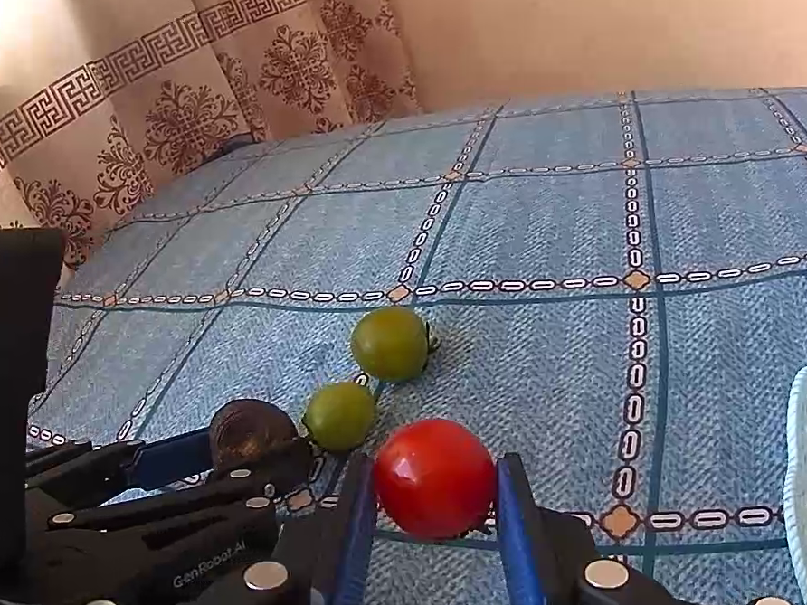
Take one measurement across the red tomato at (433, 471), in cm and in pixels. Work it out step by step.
Physical size ≈ 2.8 cm
Opposite edges: (425, 419), (445, 541)
Size in pixels = √((445 - 425)² + (541 - 419)²) = 124 px
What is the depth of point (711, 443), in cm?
18.6
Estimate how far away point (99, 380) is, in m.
0.323
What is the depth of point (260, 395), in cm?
27.2
